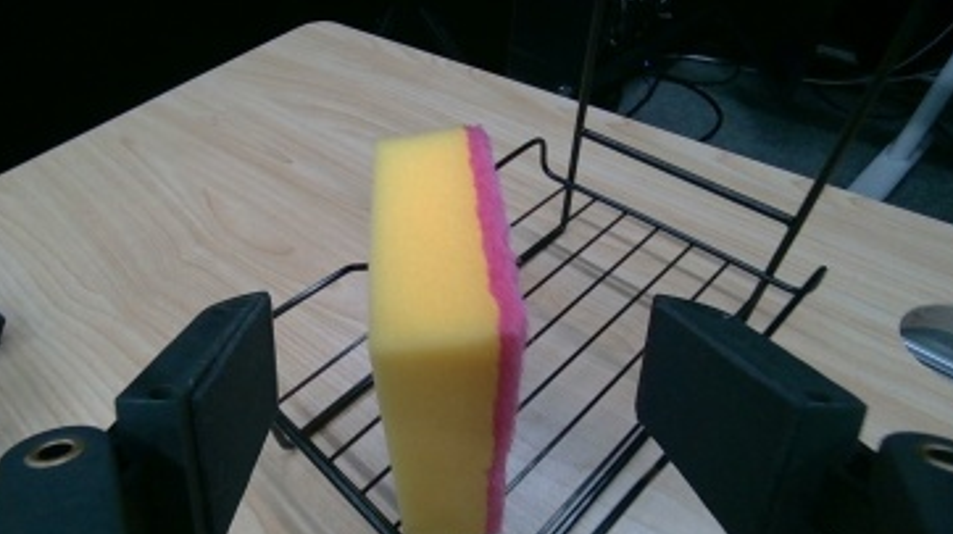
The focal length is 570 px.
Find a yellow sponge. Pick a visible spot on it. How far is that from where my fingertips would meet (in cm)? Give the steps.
Where the fingertips would meet: pixel (457, 356), depth ≈ 11.2 cm
Yellow sponge: pixel (435, 353), depth ≈ 10.4 cm
Forward = object depth − fingertip depth = 10.4 − 11.2 = -0.8 cm
Right of the fingertips ≈ -0.5 cm
Down from the fingertips ≈ -0.1 cm
Total distance = √(forward² + right² + down²) = √((-0.8)² + (-0.5)² + (-0.1)²) = 0.9 cm
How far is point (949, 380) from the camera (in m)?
0.250
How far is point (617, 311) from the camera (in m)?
0.286
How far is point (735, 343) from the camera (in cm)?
8.4
